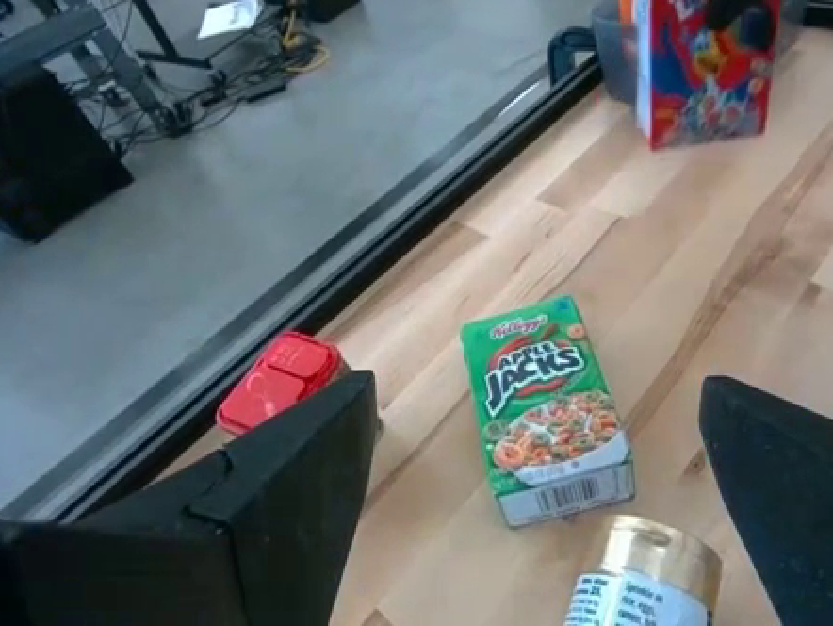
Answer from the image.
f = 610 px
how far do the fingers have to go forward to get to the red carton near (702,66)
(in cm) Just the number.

27.5

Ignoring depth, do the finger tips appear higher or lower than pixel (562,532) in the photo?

higher

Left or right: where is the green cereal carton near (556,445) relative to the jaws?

right

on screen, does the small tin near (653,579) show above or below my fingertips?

below

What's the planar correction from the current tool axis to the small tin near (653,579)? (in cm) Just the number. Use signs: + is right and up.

(+6.0, -14.4)

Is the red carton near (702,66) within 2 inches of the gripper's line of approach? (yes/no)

no

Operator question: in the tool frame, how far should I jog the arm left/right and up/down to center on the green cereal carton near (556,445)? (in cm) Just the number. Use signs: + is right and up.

(+2.8, -13.1)

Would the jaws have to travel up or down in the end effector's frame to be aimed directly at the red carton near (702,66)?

up

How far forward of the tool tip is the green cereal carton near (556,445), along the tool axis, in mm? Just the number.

177

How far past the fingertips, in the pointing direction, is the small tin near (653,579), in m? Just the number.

0.100

